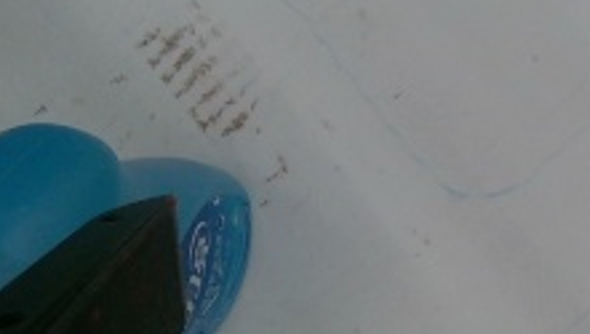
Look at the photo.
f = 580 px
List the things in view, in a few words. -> blue bottle, dark gripper finger, marked white surface
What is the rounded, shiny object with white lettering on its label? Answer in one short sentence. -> It looks like a blue plastic bottle.
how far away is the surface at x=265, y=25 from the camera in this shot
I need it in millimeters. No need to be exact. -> 317 millimetres
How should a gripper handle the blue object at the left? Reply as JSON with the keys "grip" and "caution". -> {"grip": "close gently around its rounded sides", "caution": "avoid squeezing hard, as it looks smooth and may slip or dent"}
